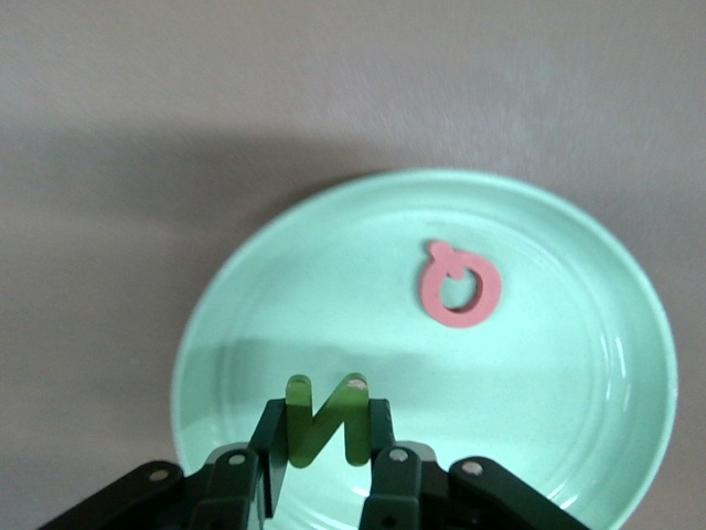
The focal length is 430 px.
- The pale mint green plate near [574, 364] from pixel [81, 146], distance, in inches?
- I get 8.7 in.
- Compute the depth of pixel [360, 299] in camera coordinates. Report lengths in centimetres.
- That's 17.7 cm.
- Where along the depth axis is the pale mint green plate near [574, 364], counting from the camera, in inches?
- About 7.3 in.
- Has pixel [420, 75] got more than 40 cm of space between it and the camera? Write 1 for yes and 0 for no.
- 0
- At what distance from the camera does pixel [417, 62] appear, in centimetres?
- 16.0 cm, roughly.
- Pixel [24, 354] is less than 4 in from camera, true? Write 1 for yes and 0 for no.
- 0
